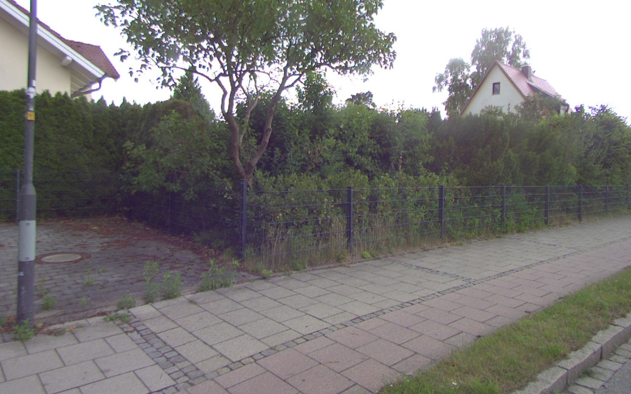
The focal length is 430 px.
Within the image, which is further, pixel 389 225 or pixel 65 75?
pixel 65 75

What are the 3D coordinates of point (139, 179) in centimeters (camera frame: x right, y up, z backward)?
(-271, 26, -657)

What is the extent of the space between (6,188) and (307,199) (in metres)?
6.39

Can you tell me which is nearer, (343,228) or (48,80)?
(343,228)

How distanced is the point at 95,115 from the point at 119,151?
976 millimetres

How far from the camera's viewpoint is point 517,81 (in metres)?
30.5

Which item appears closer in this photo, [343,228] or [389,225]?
[343,228]

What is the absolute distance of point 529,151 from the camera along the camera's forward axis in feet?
38.1

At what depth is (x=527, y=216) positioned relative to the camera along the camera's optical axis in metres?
10.6

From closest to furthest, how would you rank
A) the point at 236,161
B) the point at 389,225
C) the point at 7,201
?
the point at 389,225 → the point at 236,161 → the point at 7,201

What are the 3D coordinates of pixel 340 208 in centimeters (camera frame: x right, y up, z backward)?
(43, -19, -731)

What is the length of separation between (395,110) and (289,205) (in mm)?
4627

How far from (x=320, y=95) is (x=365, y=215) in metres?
2.89

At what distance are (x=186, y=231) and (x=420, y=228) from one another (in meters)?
4.42

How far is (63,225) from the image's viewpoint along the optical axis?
8447 millimetres

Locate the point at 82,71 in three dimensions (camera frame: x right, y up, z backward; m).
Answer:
(-7.80, 4.03, -14.10)

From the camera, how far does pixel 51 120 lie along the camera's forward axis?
30.5ft

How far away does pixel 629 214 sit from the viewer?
51.3 ft

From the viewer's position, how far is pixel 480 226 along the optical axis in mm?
9317

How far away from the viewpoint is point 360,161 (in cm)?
891

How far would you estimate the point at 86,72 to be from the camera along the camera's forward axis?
14.2 meters

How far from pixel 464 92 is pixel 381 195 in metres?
43.5

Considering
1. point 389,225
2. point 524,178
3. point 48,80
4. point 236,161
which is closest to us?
point 389,225
